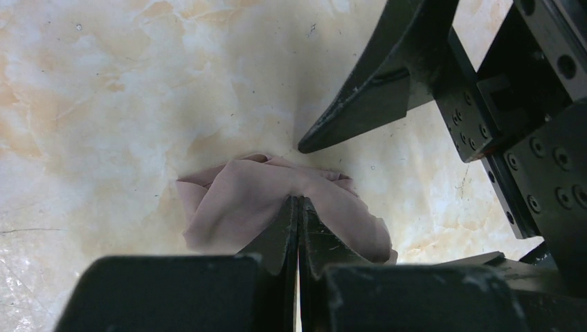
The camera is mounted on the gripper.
Input: Between point (564, 43) and point (134, 86), which is further from where the shot was taken?
Output: point (134, 86)
Input: Estimate how far from the lens point (50, 306) is.
Output: 129mm
Input: Which has the larger depth value, point (524, 75) or point (399, 178)?
Output: point (399, 178)
